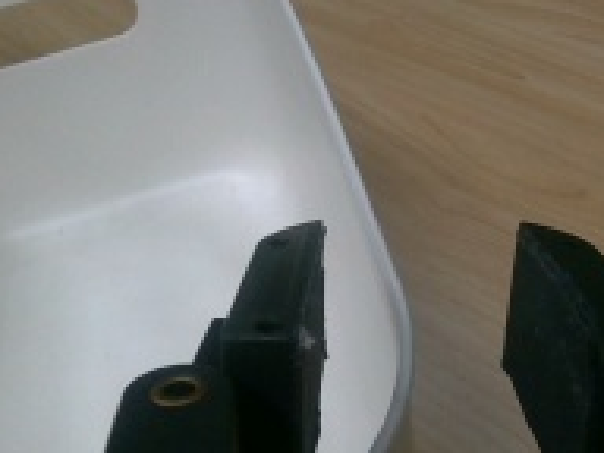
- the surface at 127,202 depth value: 34.6 centimetres.
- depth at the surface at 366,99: 38.7 centimetres.
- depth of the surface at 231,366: 7.3 centimetres.
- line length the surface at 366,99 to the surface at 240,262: 13.3 centimetres.
